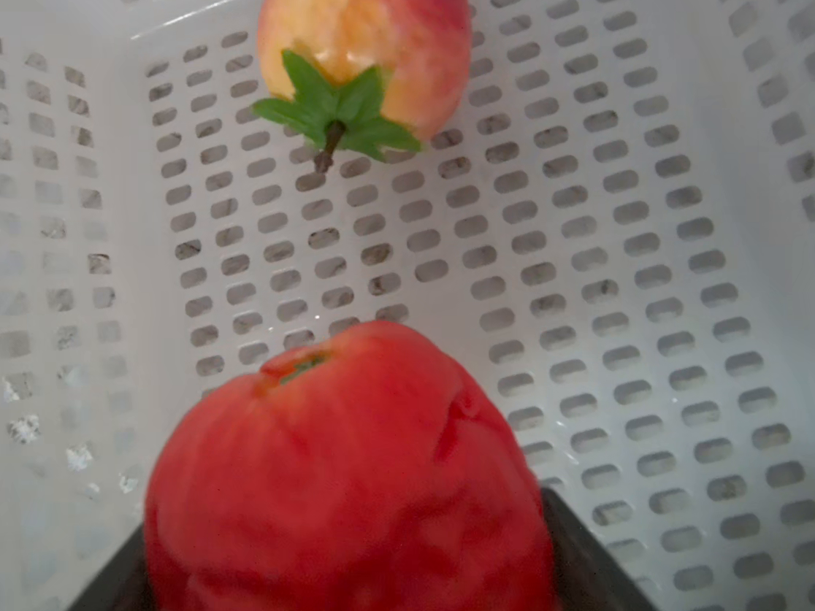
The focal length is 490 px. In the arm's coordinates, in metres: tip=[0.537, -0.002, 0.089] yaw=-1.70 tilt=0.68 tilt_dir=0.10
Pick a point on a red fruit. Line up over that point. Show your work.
Red fruit: at (353, 483)
Where the gripper would land: (356, 514)
Gap right in the image: about 0.006 m
Gap up in the image: about 0.015 m
Image right, in the arm's axes = (cos(yaw), sin(yaw)) = (cos(-1.70), sin(-1.70)) = (-0.129, -0.992)
Image up, in the arm's axes = (-sin(yaw), cos(yaw)) = (0.992, -0.129)
Move = gap right * image right + gap up * image up = 0.006 * (-0.129, -0.992) + 0.015 * (0.992, -0.129) = (0.014, -0.008) m
New position = tip + move = (0.537, -0.002) + (0.014, -0.008) = (0.551, -0.010) m
Length of the move = sqrt(0.014^2 + (-0.008)^2) = 0.016 m
Lined up before the move (within 0.02 m)? 0.016 < 0.02, so yes
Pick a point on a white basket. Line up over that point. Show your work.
White basket: at (810, 182)
Where the gripper would land: (356, 514)
Gap right in the image: about 0.113 m
Gap up in the image: about 0.068 m
Image right, in the arm's axes = (cos(yaw), sin(yaw)) = (cos(-1.70), sin(-1.70)) = (-0.129, -0.992)
Image up, in the arm's axes = (-sin(yaw), cos(yaw)) = (0.992, -0.129)
Move = gap right * image right + gap up * image up = 0.113 * (-0.129, -0.992) + 0.068 * (0.992, -0.129) = (0.053, -0.121) m
New position = tip + move = (0.537, -0.002) + (0.053, -0.121) = (0.590, -0.123) m
Length of the move = sqrt(0.053^2 + (-0.121)^2) = 0.132 m
Lined up before the move (within 0.02 m)? 0.132 >= 0.02, so no
